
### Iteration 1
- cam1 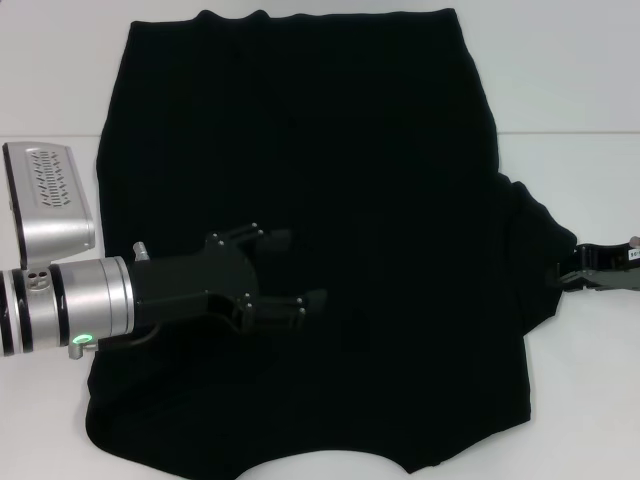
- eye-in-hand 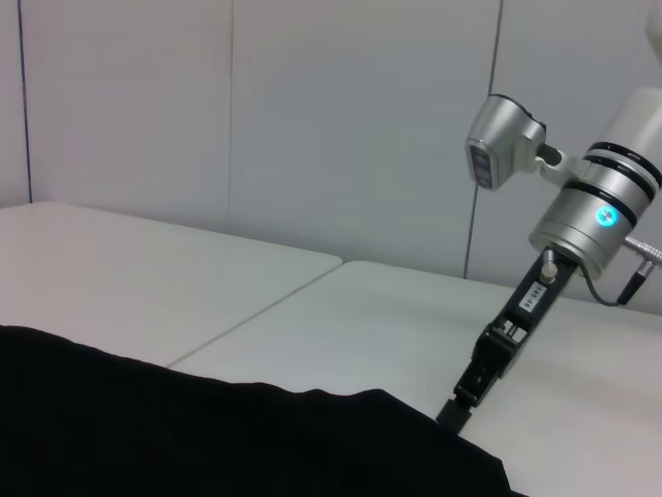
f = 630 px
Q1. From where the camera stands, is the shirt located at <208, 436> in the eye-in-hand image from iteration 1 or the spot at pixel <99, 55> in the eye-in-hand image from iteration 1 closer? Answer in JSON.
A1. {"answer": "shirt located at <208, 436> in the eye-in-hand image from iteration 1"}


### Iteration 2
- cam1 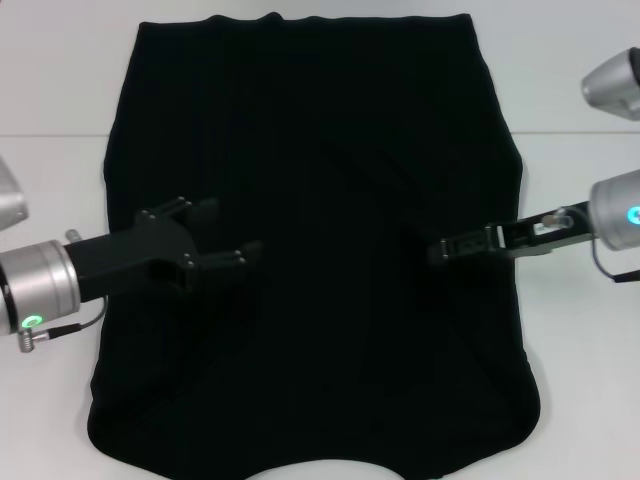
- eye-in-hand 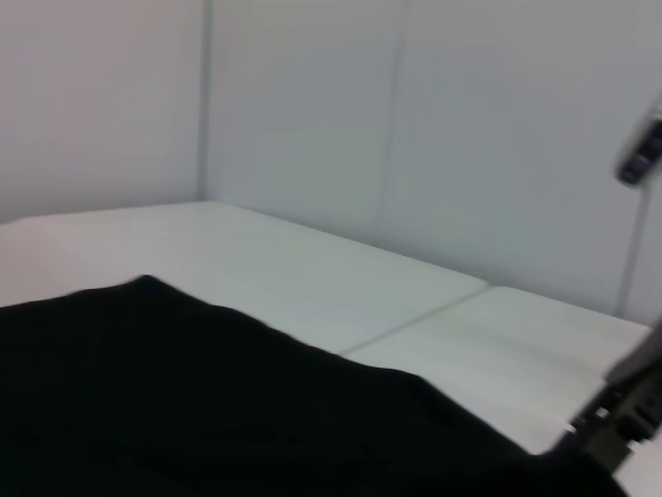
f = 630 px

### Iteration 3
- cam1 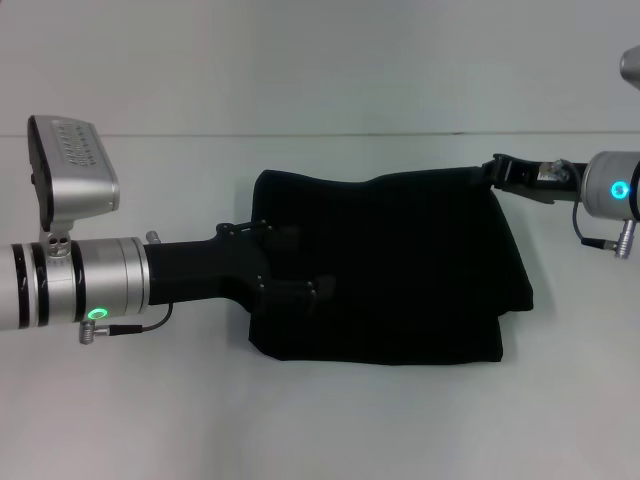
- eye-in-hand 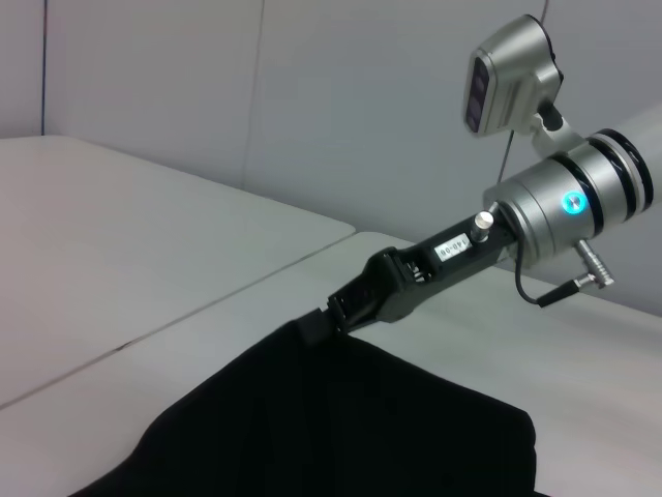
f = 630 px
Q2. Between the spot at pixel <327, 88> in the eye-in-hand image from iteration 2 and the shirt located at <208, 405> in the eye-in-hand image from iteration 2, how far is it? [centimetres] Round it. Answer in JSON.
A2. {"answer_cm": 70}

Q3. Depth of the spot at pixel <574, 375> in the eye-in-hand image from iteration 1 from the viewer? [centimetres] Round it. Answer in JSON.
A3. {"answer_cm": 59}

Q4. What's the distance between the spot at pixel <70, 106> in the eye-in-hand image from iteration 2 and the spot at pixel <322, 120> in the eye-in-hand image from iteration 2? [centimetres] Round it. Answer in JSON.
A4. {"answer_cm": 40}

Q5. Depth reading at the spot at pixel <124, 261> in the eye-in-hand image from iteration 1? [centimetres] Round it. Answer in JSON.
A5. {"answer_cm": 83}

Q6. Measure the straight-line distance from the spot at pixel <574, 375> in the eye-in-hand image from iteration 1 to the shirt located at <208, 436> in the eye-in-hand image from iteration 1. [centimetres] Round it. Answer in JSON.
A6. {"answer_cm": 35}

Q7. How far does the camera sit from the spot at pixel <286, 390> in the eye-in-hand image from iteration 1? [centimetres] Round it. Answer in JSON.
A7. {"answer_cm": 49}

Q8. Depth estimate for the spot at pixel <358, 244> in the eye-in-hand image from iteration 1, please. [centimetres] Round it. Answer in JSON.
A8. {"answer_cm": 94}

